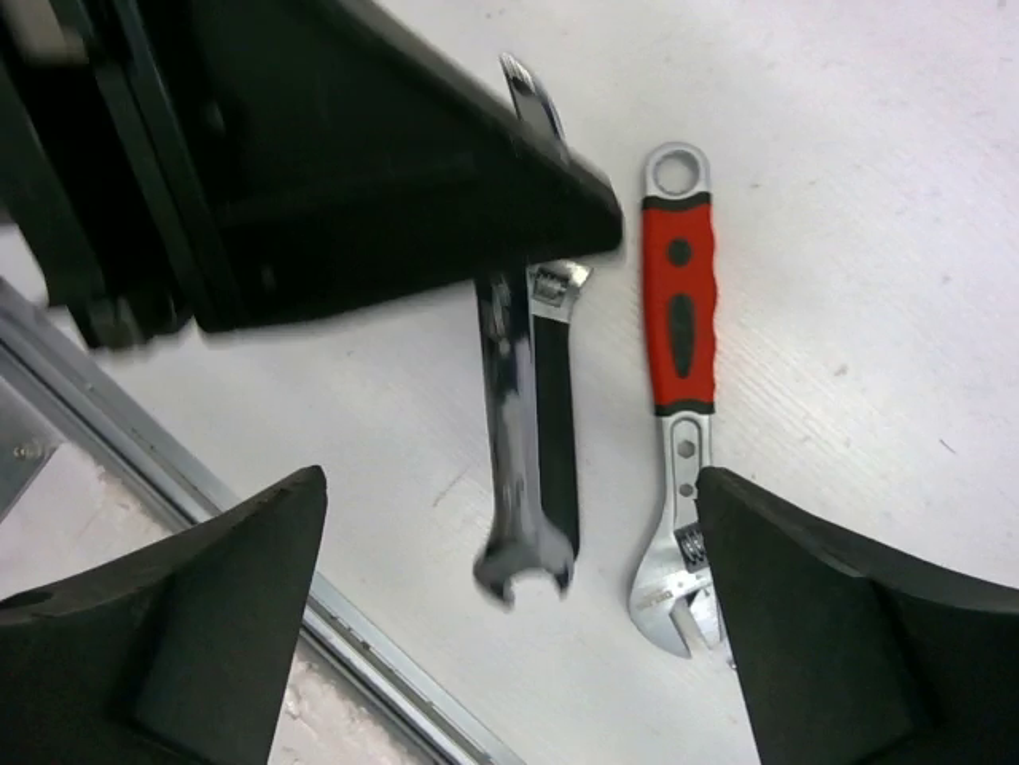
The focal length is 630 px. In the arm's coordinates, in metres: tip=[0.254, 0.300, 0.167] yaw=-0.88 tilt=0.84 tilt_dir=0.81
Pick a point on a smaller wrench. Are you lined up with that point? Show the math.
Smaller wrench: at (674, 604)
Spot straight below the gripper: (555, 428)
Error right in the image: about 0.058 m
Error up in the image: about -0.088 m
Image right, in the arm's axes = (cos(yaw), sin(yaw)) = (cos(-0.88), sin(-0.88)) = (0.637, -0.771)
Image up, in the arm's axes = (-sin(yaw), cos(yaw)) = (0.771, 0.637)
Move = error right * image right + error up * image up = 0.058 * (0.637, -0.771) + (-0.088) * (0.771, 0.637) = (-0.031, -0.101) m
Goal = tip + move = (0.254, 0.300) + (-0.031, -0.101) = (0.223, 0.199) m
Length of the move = sqrt((-0.031)^2 + (-0.101)^2) = 0.106 m
Lined up (within 0.02 m)? 0.106 >= 0.02, so no
